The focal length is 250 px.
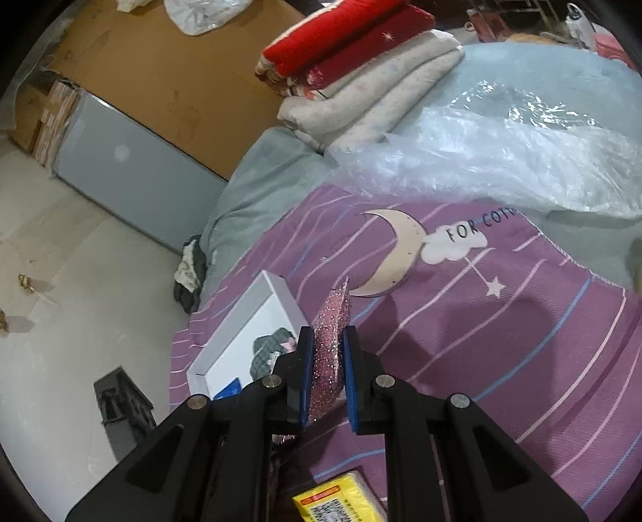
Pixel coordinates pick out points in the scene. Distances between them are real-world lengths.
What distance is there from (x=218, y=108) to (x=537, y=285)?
3.513 feet

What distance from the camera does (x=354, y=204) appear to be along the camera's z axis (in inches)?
11.92

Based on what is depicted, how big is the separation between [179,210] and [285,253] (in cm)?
85.4

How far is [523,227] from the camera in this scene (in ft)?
0.608

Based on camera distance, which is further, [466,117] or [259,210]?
[259,210]

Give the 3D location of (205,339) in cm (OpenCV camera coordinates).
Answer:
(-25.1, 14.5, 45.0)

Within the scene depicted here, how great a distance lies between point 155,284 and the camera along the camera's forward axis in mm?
806

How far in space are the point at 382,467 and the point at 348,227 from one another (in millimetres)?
248

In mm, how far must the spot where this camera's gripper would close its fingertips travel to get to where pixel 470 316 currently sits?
109

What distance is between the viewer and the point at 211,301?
1.710 ft

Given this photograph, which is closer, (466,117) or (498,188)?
(498,188)

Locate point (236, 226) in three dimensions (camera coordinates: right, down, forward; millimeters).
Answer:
(-259, -123, 661)

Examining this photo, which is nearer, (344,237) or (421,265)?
(421,265)

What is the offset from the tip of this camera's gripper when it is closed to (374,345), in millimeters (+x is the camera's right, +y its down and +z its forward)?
(40, 29, 75)

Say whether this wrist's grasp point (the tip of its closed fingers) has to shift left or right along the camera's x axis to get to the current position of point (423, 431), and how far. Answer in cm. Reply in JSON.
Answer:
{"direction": "right", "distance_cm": 2.5}

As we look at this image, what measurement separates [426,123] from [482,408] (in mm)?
451

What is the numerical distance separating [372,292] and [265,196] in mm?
530

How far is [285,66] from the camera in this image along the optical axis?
0.411 meters

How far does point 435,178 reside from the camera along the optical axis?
268mm

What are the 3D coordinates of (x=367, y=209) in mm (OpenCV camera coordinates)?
(47, -71, 281)

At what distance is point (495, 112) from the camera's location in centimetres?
32.1

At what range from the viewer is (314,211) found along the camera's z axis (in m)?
0.360

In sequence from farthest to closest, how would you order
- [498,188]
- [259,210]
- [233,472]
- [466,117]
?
[259,210] → [466,117] → [498,188] → [233,472]

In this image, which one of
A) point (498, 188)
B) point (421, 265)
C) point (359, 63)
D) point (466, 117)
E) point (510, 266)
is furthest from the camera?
point (359, 63)

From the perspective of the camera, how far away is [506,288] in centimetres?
15.1

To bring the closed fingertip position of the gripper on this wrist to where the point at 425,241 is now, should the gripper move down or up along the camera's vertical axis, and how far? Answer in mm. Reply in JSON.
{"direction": "up", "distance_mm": 61}

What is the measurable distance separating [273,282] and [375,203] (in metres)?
0.160
